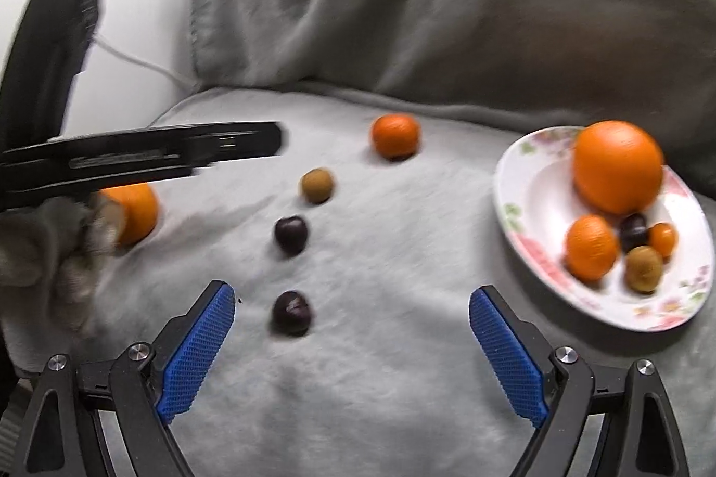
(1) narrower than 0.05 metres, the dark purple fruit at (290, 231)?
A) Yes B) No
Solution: A)
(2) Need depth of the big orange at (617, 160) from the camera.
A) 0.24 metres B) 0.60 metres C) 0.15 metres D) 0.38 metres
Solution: C)
